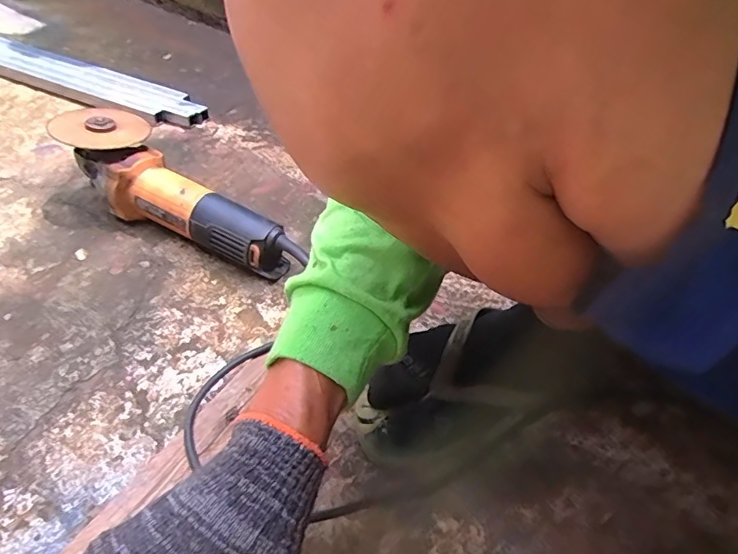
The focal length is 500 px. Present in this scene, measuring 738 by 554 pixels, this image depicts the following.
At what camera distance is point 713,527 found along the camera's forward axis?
0.36m

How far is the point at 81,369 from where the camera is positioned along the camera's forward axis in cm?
42.5

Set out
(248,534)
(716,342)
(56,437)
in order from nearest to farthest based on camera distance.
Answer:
1. (716,342)
2. (248,534)
3. (56,437)

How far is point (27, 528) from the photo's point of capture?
0.33 m

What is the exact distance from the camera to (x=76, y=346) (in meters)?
0.44

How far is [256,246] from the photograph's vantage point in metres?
0.50

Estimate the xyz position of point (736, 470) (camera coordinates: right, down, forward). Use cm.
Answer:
(29.5, 15.6, 39.4)

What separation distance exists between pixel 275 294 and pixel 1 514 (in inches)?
10.61

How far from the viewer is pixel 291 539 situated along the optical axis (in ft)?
0.71

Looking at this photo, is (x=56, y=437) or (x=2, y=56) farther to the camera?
(x=2, y=56)

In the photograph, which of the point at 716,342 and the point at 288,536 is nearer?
the point at 716,342

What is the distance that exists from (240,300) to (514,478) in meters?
0.30

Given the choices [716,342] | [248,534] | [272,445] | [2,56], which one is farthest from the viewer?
[2,56]

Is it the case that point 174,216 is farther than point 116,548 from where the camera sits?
Yes

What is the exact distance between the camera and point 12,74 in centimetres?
80.1

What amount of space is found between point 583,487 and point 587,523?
28 mm

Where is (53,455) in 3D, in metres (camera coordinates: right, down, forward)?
(-0.232, 0.132, 0.369)

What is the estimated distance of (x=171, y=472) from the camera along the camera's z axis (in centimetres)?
34.9

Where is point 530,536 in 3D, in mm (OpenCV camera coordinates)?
(115, 185, 350)

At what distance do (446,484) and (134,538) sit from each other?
0.23 m

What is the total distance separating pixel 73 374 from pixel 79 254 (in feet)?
0.53

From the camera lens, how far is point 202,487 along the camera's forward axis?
0.726 ft

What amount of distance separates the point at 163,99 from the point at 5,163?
0.743 ft
